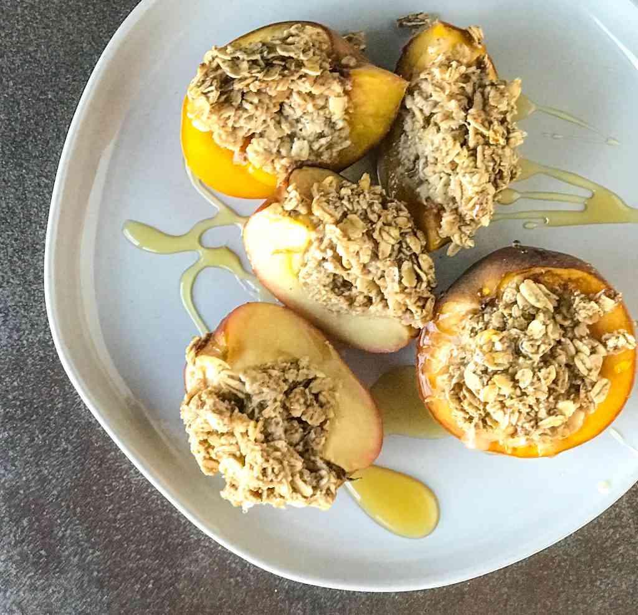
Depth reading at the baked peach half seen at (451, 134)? Approximately 29.2cm.
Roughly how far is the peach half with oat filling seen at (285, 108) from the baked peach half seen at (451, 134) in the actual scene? Approximately 5.0cm.
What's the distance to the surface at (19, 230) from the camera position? Approximately 34.5cm.
